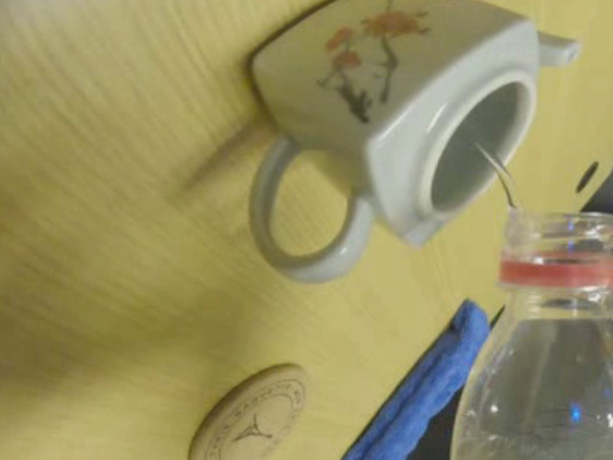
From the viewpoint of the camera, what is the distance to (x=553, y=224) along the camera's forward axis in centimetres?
9.8

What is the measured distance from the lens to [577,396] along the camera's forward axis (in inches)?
3.33

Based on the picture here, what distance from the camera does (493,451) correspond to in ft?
0.303

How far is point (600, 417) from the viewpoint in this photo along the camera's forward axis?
0.081 m

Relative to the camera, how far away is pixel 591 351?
0.288ft

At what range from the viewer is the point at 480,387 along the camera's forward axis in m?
0.102

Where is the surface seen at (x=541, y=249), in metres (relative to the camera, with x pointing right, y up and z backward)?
(0.051, -0.004, -0.098)

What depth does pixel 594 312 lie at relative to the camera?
0.091 meters

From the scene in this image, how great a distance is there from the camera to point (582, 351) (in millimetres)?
89

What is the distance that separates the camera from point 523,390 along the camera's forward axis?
3.61 inches
